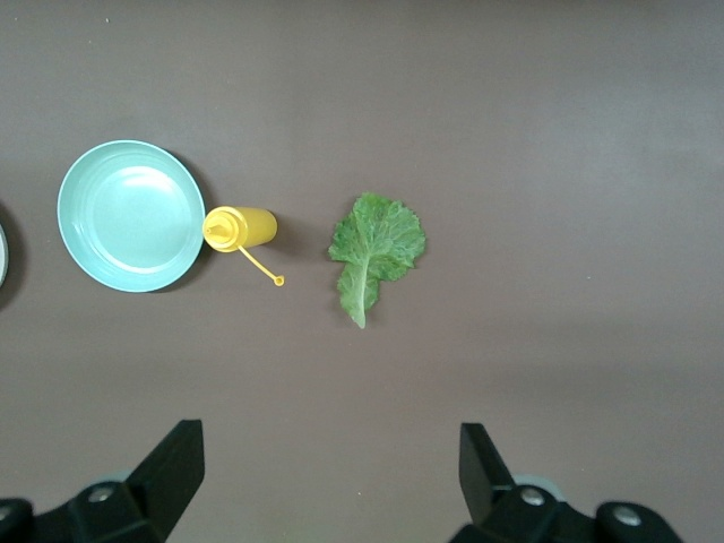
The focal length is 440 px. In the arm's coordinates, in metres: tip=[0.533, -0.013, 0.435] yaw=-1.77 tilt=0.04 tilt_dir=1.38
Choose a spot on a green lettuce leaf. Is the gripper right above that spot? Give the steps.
Green lettuce leaf: at (378, 238)
Where the gripper would land: (367, 281)
Gap right in the image: about 0.015 m
Gap up in the image: about 0.058 m
Image right, in the arm's axes = (cos(yaw), sin(yaw)) = (cos(-1.77), sin(-1.77)) = (-0.198, -0.980)
Image up, in the arm's axes = (-sin(yaw), cos(yaw)) = (0.980, -0.198)
Move = gap right * image right + gap up * image up = 0.015 * (-0.198, -0.980) + 0.058 * (0.980, -0.198) = (0.054, -0.026) m
Goal = tip + move = (0.533, -0.013) + (0.054, -0.026) = (0.587, -0.039) m
Length of the move = sqrt(0.054^2 + (-0.026)^2) = 0.060 m
Lined up (within 0.02 m)? 0.060 >= 0.02, so no
